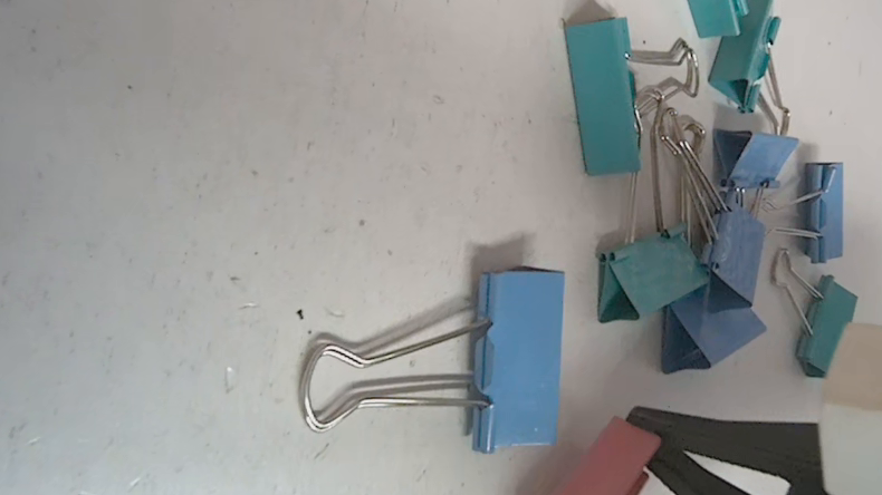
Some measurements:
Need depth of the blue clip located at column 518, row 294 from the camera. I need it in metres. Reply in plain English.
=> Seen from the camera, the blue clip located at column 518, row 294 lies at a depth of 0.231 metres.
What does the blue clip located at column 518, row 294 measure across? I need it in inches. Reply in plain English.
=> The estimated width of the blue clip located at column 518, row 294 is 1.1 inches.
